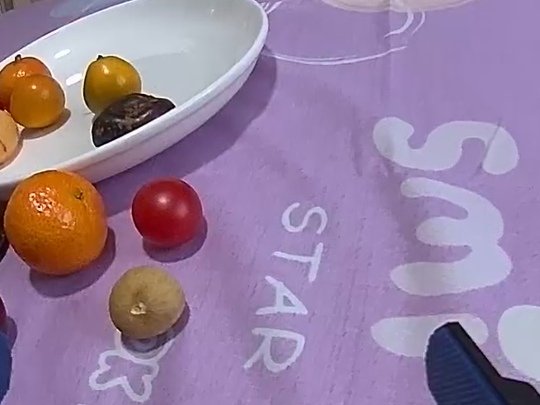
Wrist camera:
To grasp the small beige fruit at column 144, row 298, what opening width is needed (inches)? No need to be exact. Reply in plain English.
The real width of the small beige fruit at column 144, row 298 is roughly 1 in.
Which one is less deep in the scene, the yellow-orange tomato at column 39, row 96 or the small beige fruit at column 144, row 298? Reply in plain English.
The nearer to the camera, of the yellow-orange tomato at column 39, row 96 and the small beige fruit at column 144, row 298, is the small beige fruit.
